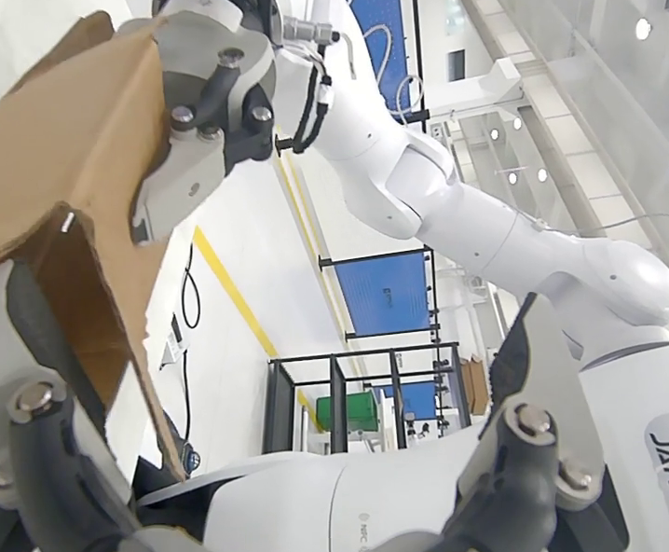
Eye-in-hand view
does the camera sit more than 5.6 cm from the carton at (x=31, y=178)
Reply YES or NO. YES.
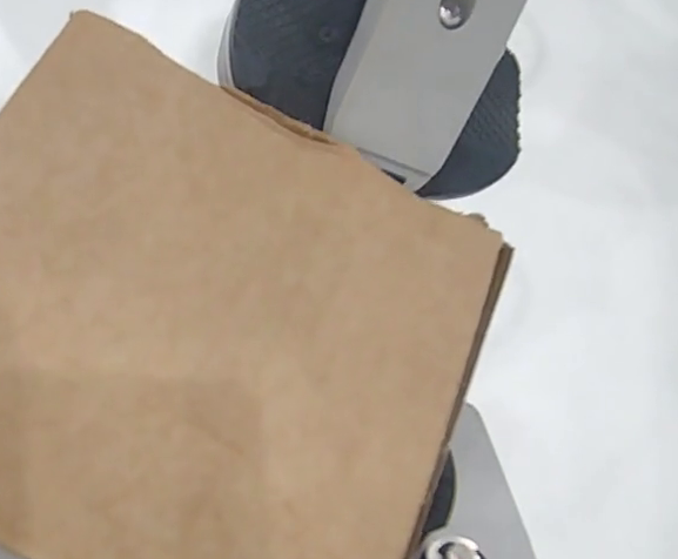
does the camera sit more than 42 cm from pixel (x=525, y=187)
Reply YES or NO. NO.
